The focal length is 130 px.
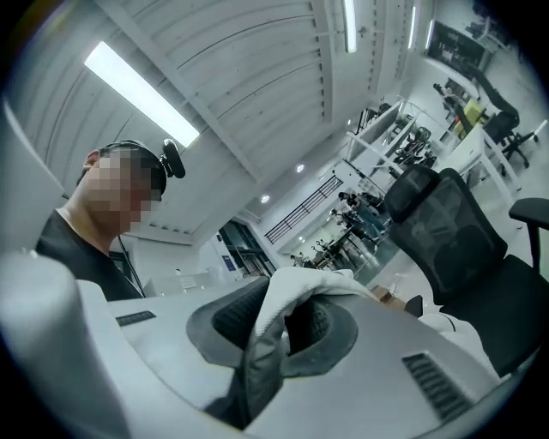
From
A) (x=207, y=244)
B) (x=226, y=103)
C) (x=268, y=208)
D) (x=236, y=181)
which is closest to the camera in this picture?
(x=226, y=103)

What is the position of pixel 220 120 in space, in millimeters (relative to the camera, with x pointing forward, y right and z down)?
(1340, -696, -1171)

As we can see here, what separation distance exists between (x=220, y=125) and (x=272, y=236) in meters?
4.289

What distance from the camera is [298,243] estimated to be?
5036 millimetres

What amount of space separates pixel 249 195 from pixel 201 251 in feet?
5.567

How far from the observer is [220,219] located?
2.472 meters

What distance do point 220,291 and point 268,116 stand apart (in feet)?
9.114

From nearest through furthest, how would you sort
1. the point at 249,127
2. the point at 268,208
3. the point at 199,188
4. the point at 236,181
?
the point at 249,127, the point at 199,188, the point at 236,181, the point at 268,208

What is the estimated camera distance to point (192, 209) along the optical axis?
6.913 feet

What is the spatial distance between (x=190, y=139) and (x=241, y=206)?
1563 mm

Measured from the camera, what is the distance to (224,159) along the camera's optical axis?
5.933 feet

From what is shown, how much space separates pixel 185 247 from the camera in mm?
2318

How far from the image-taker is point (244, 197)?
2.438 m

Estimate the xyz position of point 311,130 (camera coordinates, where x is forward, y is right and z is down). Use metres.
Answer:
(2.397, 0.761, -1.750)

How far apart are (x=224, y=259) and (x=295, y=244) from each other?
2.876 m

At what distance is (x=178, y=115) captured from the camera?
2.584ft

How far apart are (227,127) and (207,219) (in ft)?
5.980

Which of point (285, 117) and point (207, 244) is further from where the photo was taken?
point (207, 244)

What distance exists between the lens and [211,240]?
326.2 centimetres

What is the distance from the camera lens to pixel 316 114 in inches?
84.90

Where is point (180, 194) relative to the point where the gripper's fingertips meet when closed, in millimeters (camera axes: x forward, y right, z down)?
(1624, -1466, -357)

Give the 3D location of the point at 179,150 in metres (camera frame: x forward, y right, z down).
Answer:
(1.281, -1.179, -0.780)

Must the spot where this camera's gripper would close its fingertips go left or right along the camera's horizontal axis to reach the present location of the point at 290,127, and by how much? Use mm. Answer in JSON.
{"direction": "right", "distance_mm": 275}

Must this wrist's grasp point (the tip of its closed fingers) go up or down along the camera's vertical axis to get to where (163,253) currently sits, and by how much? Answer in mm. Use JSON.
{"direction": "down", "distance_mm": 625}

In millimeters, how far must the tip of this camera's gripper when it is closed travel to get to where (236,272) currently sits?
3557

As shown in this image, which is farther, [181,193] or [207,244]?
[207,244]
